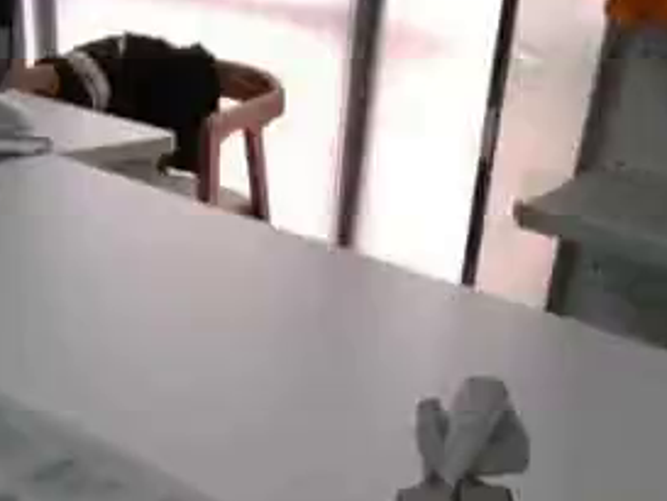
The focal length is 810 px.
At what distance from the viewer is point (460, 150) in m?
1.93

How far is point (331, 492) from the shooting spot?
0.40m

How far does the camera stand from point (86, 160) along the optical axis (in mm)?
1031

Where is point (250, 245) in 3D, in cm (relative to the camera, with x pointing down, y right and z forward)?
(-0.3, -7.1, 73.9)

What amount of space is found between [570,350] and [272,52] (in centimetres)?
179.8

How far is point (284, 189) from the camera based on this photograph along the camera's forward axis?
91.28 inches

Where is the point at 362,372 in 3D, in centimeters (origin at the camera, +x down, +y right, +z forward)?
(7.9, 2.0, 52.1)

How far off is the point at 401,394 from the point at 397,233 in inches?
63.27

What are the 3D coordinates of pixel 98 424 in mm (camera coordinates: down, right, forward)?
(93, -124, 443)

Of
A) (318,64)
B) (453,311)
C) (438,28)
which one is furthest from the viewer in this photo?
(318,64)

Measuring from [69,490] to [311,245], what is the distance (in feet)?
1.36

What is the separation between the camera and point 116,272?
65.4 cm

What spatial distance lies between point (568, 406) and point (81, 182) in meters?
0.59

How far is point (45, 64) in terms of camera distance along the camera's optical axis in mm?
1991

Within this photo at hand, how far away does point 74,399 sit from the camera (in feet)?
1.53

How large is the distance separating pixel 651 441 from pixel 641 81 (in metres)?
1.11

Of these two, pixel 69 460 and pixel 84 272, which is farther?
pixel 84 272

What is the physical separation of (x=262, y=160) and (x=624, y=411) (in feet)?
4.82

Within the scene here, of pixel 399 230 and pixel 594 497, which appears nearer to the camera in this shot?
pixel 594 497

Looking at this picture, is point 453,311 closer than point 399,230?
Yes

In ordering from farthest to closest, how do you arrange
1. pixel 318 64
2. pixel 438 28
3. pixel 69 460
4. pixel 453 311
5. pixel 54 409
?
pixel 318 64
pixel 438 28
pixel 453 311
pixel 54 409
pixel 69 460

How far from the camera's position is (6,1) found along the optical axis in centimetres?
129.9

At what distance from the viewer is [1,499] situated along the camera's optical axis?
35.4cm
